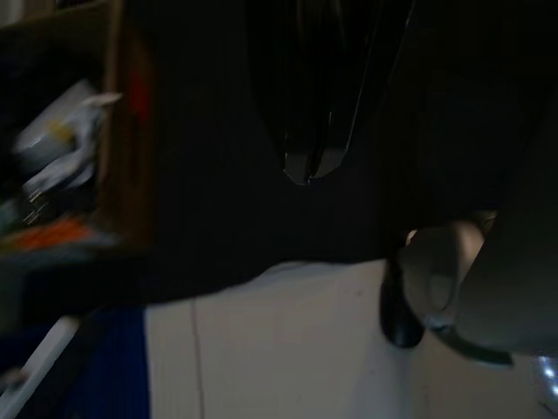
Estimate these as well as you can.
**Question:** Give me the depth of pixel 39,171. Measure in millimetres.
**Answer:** 373 millimetres

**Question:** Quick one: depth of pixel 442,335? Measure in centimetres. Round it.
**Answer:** 26 centimetres

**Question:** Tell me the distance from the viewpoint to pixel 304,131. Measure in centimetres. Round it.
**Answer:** 7 centimetres

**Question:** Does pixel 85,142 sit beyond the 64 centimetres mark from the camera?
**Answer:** nope

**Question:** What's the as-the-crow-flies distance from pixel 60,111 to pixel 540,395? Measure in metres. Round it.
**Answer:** 0.52 metres

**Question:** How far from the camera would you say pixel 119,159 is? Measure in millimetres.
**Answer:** 367 millimetres

